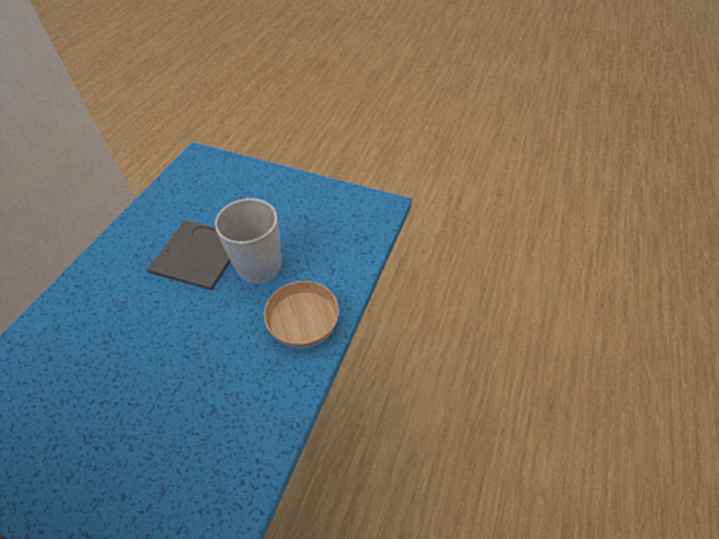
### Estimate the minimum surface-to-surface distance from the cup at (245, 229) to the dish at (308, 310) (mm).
43 millimeters

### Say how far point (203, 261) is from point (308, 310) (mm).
220 millimeters

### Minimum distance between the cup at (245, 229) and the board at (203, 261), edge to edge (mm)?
13 millimeters

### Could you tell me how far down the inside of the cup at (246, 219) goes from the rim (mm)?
114 millimeters

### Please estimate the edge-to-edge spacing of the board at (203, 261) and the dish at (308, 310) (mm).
115 millimeters

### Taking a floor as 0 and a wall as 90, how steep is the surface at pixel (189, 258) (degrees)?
0°

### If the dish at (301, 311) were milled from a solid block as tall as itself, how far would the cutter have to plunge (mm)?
23 millimeters

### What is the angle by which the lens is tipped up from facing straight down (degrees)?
38°

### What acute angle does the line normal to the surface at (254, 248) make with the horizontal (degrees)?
2°

